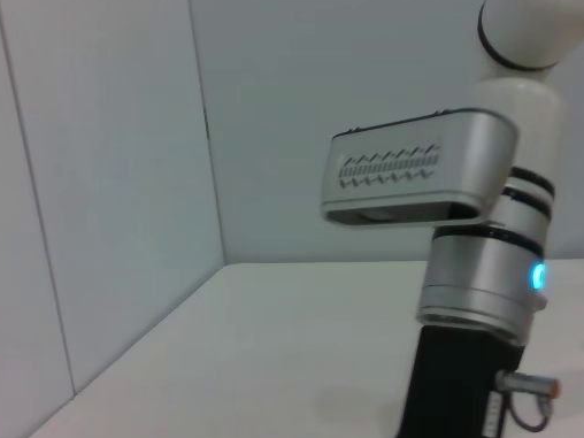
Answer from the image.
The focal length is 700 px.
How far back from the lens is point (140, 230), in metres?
0.778 m

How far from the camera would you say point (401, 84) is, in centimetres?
87.9 cm

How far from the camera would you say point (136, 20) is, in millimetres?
783 mm

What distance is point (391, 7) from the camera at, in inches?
33.8 in

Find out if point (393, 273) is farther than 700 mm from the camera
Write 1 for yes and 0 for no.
1

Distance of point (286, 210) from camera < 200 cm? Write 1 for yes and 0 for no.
1

